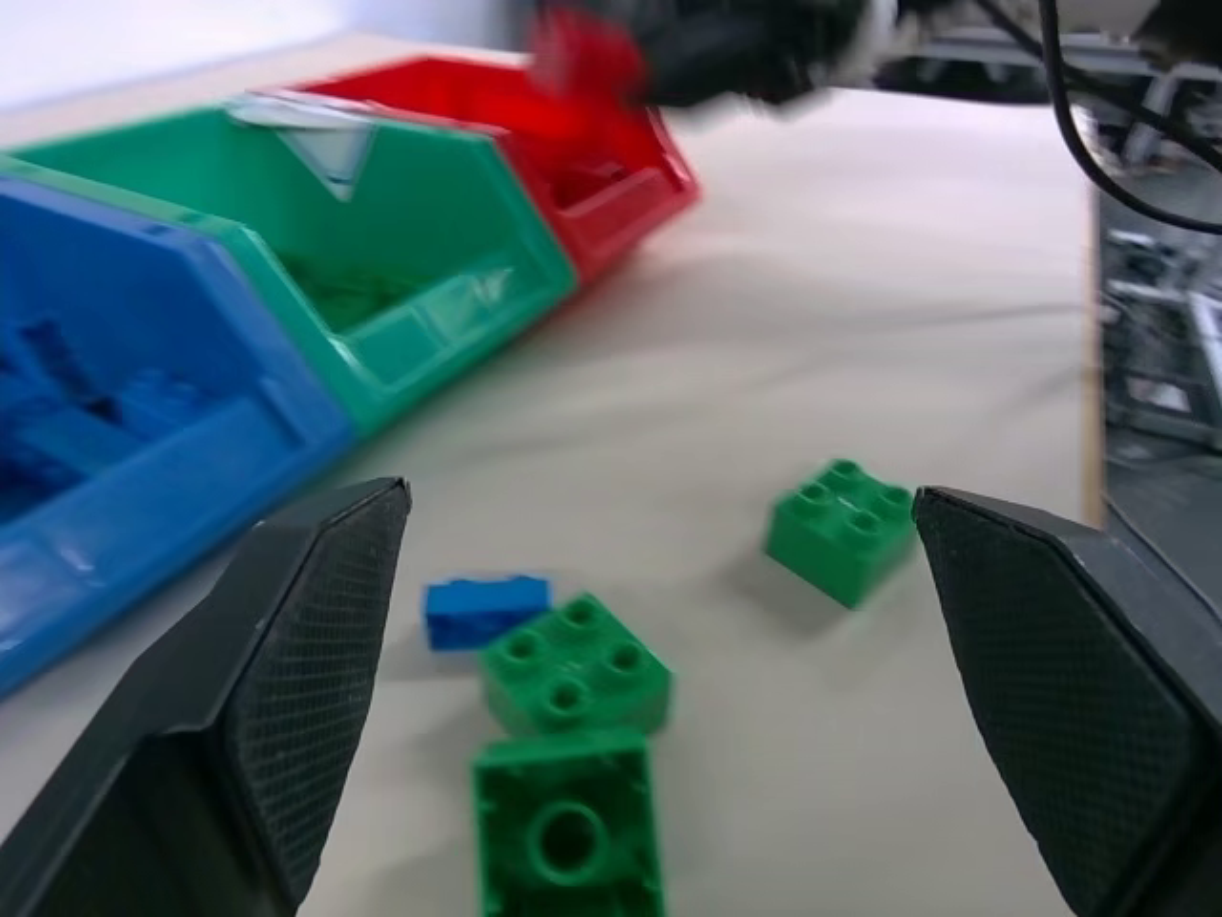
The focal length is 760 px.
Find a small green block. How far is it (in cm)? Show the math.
Location: (566, 673)
Endpoints: (480, 666), (661, 663)
Size in the image = √((661 − 480)² + (666 − 663)²) = 181 px
True size ≈ 4.0 cm
Depth = focal length × true size ÷ size in the image = 760 × 4.0 ÷ 181 = 16.8 cm
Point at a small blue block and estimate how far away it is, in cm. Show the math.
Location: (468, 612)
Endpoints: (424, 617), (546, 609)
Size in the image = √((546 − 424)² + (617 − 609)²) = 122 px
True size ≈ 3.0 cm
Depth = focal length × true size ÷ size in the image = 760 × 3.0 ÷ 122 = 18.7 cm
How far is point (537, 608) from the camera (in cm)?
18.8
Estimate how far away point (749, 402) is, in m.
0.28
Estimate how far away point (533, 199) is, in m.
0.30
